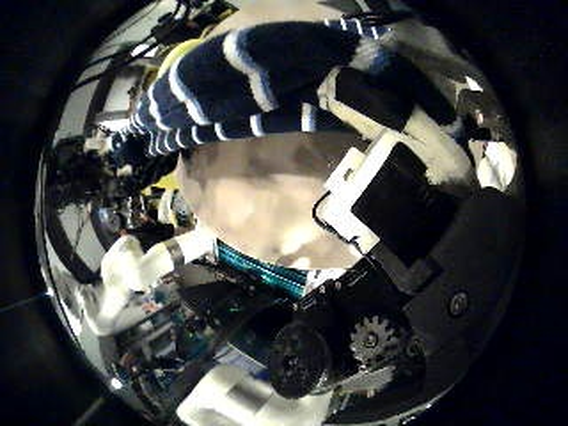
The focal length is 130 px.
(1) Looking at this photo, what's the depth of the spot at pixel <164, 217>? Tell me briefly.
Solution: Depth: 118.5 centimeters.
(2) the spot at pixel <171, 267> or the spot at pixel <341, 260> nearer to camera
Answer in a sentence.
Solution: The nearer one is the spot at pixel <341, 260>.
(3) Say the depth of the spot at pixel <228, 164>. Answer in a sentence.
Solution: I'd say 25.9 centimeters.
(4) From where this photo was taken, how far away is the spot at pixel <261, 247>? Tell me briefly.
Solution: Close to 26.3 centimeters.
